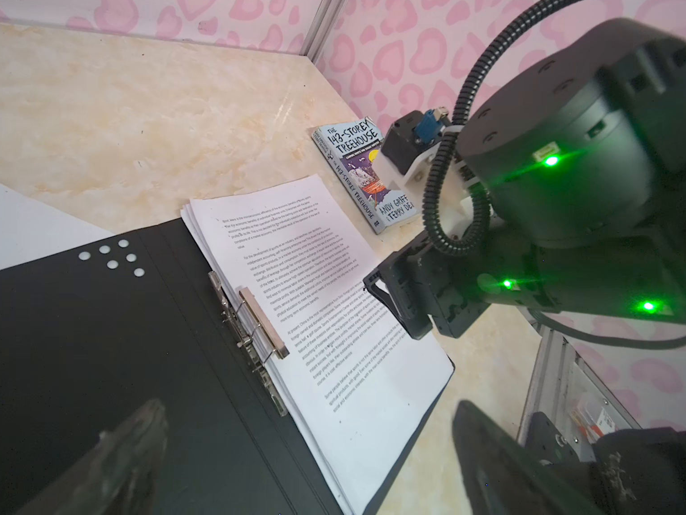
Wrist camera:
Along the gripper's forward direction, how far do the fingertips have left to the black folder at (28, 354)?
Roughly 90mm.
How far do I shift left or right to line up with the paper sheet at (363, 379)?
Right 63mm.
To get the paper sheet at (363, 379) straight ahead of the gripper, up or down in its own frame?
Down.
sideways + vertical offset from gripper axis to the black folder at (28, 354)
Left 183mm; down 64mm.
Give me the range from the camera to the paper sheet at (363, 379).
Roughly 314mm.
